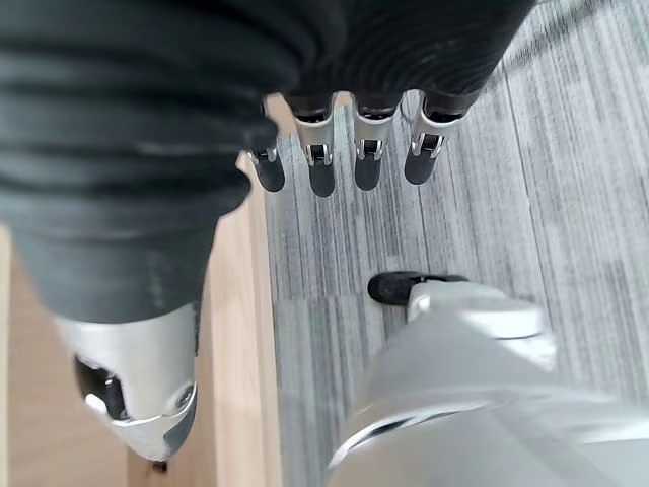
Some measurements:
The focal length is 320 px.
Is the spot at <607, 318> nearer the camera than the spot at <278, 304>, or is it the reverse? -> the spot at <607, 318>
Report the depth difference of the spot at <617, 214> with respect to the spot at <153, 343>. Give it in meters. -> 0.450 m
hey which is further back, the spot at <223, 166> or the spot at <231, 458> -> the spot at <231, 458>
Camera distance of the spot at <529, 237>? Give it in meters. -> 0.555 m
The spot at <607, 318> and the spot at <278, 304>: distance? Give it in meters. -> 0.578 m
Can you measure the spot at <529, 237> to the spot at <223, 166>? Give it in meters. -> 0.635 m
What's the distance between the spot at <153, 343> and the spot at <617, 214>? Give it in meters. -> 0.696 m
